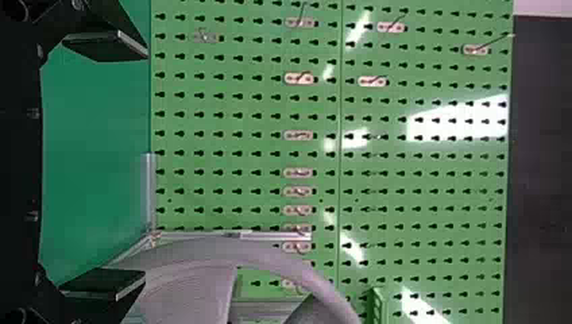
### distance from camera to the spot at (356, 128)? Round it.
About 31 inches.

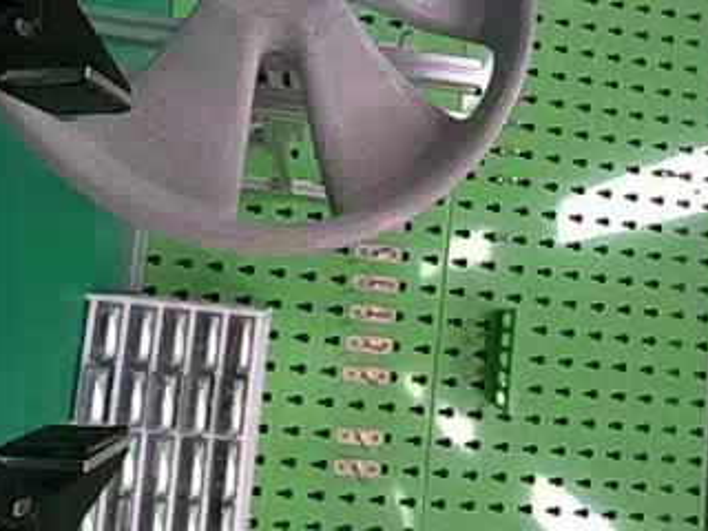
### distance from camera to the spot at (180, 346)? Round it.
About 24 inches.

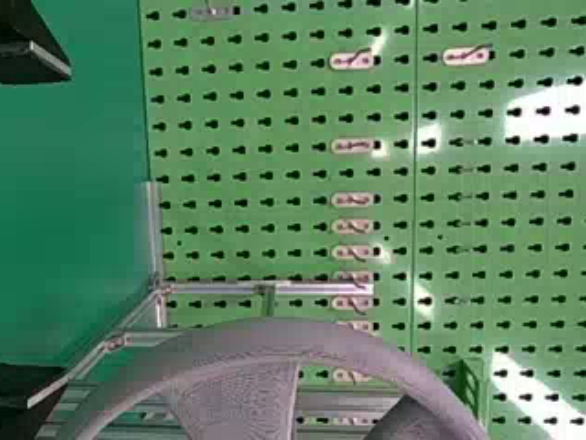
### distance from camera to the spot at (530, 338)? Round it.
About 32 inches.

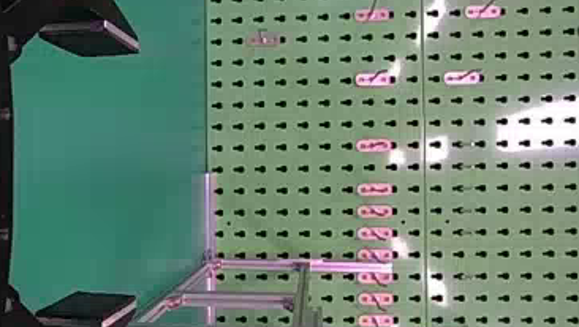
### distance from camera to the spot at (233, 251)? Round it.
About 31 inches.

